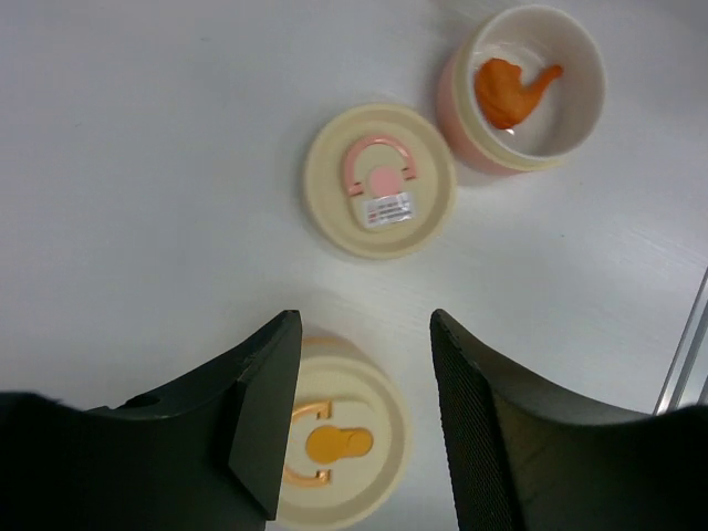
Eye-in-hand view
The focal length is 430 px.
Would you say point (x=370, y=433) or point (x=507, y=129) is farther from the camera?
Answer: Point (x=507, y=129).
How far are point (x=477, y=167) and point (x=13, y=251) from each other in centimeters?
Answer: 34.0 cm.
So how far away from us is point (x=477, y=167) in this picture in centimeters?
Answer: 34.2 cm.
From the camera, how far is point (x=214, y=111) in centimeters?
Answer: 31.1 cm.
